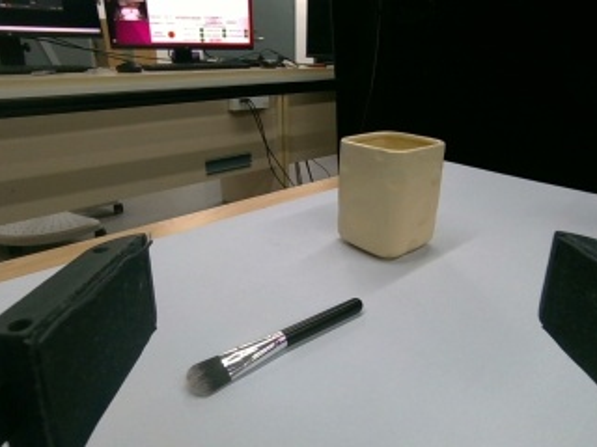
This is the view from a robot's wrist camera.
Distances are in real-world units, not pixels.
d(point (254, 297), point (504, 408)):
0.2m.
point (295, 231) or point (40, 127) nearer camera:
Point (295, 231).
nearer item, point (260, 75) vs point (280, 135):
Point (260, 75).
Distance (point (295, 231), point (260, 75)):
1.1m.
camera depth of point (254, 297):
0.3m.
camera-nearest of point (504, 408) and point (237, 23):
Point (504, 408).
